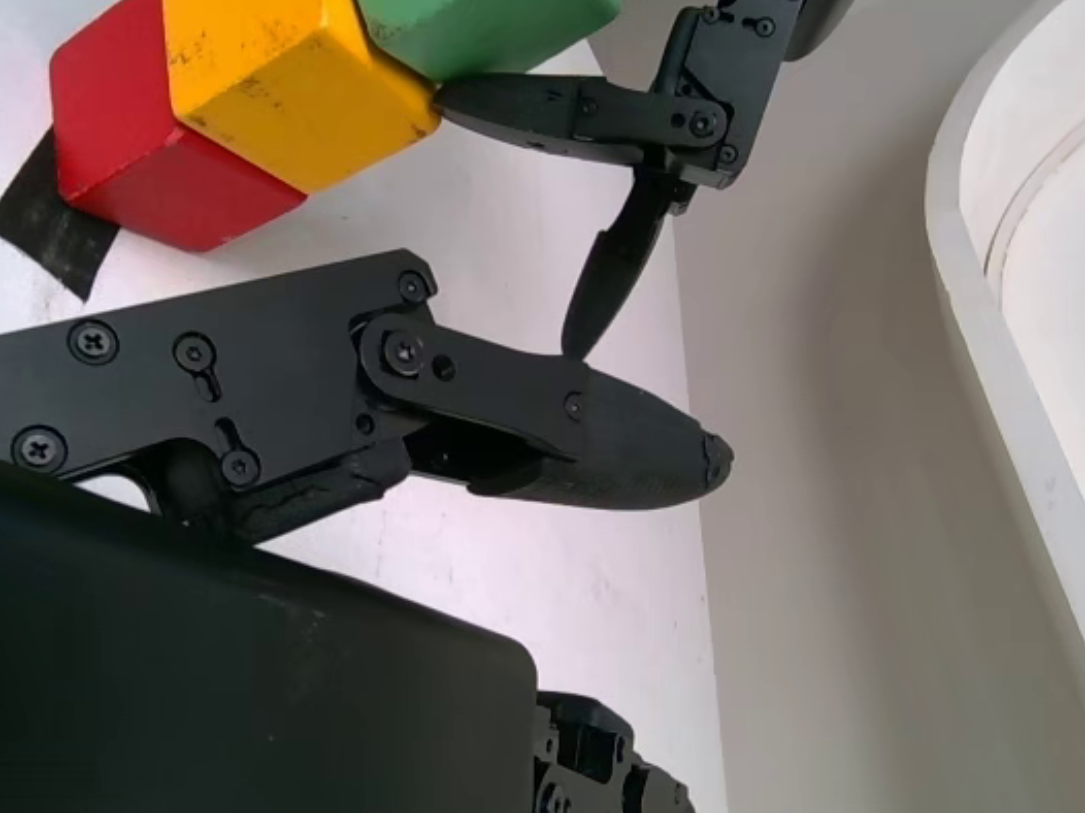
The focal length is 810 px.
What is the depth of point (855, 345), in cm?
94.8
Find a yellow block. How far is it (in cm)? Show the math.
Position in the image: (277, 73)
Opposite edges: (185, 122), (355, 6)
Apparent span = √((355 − 185)² + (122 − 6)²) = 206 px
Actual span ≈ 4.9 cm
Distance = focal length × actual span ÷ apparent span = 810 × 4.9 ÷ 206 = 19.3 cm
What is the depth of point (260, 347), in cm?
8.5
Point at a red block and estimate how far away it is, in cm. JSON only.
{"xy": [145, 174], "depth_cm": 20.9}
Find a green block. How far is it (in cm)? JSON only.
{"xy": [456, 11], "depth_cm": 17.9}
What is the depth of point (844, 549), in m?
0.816
